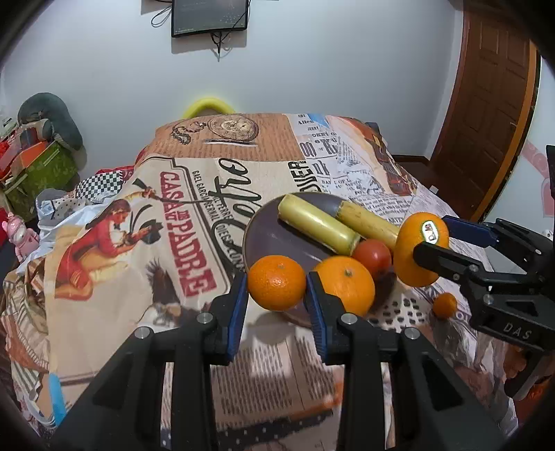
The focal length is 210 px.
> Between point (353,64) and point (333,196), which is further from where the shot was taken?
point (353,64)
> What is the direct line distance between point (202,248) and point (178,86) (m)? Leave out the unit.
1.148
> How far is point (141,220) from point (339,55) (m)? Leave out the unit.
1.427
